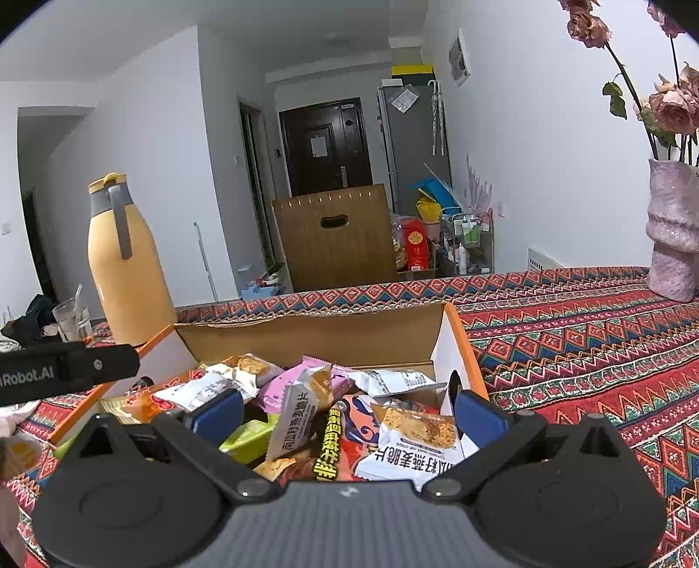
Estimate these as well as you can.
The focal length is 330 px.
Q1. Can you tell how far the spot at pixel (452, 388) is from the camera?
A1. 9.7in

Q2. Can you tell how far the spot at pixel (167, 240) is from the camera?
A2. 102.4in

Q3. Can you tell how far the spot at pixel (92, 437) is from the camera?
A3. 2.5in

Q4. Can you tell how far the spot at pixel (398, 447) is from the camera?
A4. 6.5in

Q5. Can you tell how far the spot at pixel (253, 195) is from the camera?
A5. 129.7in

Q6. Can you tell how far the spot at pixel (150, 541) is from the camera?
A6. 1.4in

